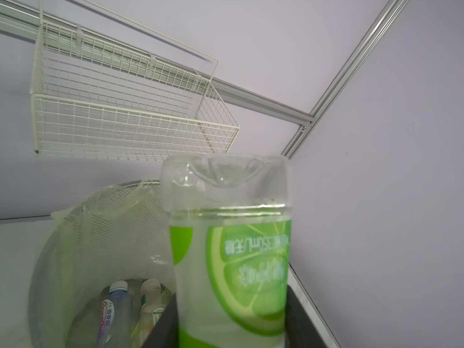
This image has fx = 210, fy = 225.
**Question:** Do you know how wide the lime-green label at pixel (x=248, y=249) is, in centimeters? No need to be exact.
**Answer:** Around 3cm across.

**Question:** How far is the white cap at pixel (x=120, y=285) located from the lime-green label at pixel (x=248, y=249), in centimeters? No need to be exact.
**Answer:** Around 47cm, point to point.

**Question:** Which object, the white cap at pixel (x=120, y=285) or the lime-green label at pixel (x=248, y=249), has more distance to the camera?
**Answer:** The white cap, it's more distant.

